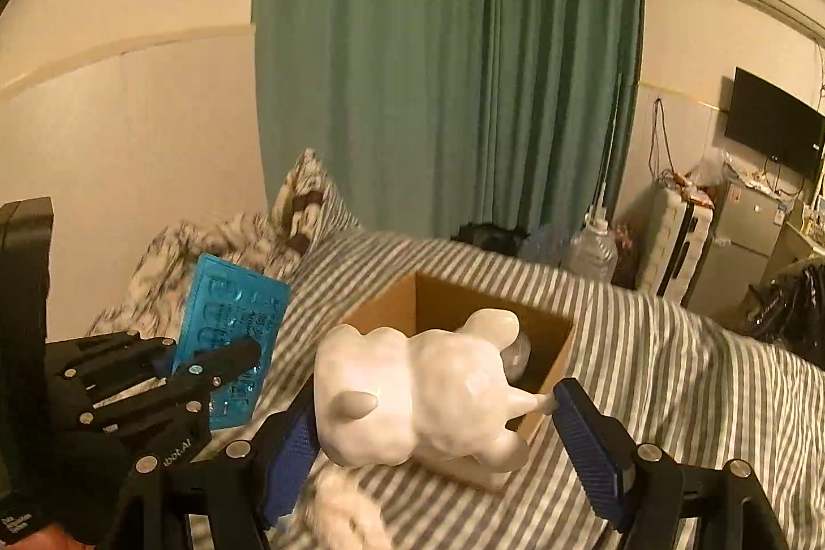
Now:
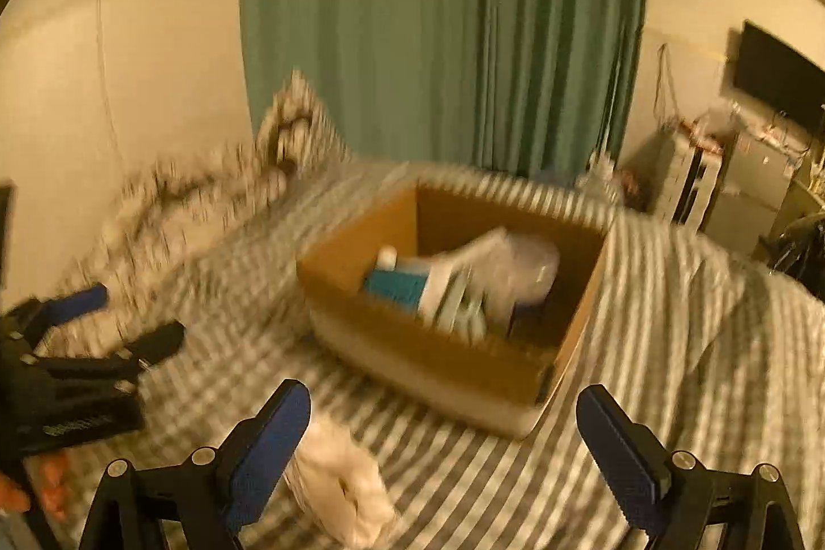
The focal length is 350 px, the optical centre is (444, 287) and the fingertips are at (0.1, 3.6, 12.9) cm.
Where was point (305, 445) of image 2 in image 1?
[322, 492]
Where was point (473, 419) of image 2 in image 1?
[456, 474]
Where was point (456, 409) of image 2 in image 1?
[444, 465]
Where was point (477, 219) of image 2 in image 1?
[466, 303]
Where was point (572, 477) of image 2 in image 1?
[534, 522]
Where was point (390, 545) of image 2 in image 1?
out of view
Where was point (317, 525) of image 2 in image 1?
out of view
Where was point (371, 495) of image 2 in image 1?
[374, 530]
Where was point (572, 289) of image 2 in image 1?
[542, 369]
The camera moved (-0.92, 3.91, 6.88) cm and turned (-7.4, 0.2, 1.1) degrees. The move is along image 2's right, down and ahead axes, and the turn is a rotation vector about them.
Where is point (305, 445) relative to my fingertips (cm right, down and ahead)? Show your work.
In image 1: (322, 492)
Lens distortion: too large to triangulate
Depth ≈ 19.4 cm
Right of the camera ≈ -8.9 cm
Down from the camera ≈ 10.1 cm
Offset = (right, down, depth) - fingertips = (-8.9, 10.1, 19.4) - (0.1, 3.6, 12.9) = (-9.0, 6.5, 6.5) cm
Between the fingers? no
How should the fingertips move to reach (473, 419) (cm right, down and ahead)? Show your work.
In image 1: (456, 474)
Lens distortion: significant, but it mostly cancels in the depth
With the camera's turn undone = (456, 474) rotated by (7.4, -0.2, -1.1) degrees = (457, 419)
Shift in x = 457 - 473 = -16 px
Pixels from centre = 457 - 444 = 13 px
Depth = (focal length · move right - pixels from centre · move ahead) / shift = (350 · (-0.92) - 13 · 6.88) / (-16) = (-322 - 89.44) / (-16) = -411.44 / (-16) = 25.7 cm
Right of the camera ≈ 2.2 cm
Down from the camera ≈ 10.2 cm
Offset = (right, down, depth) - fingertips = (2.2, 10.2, 25.7) - (0.1, 3.6, 12.9) = (2.1, 6.6, 12.8) cm
Between the fingers? no
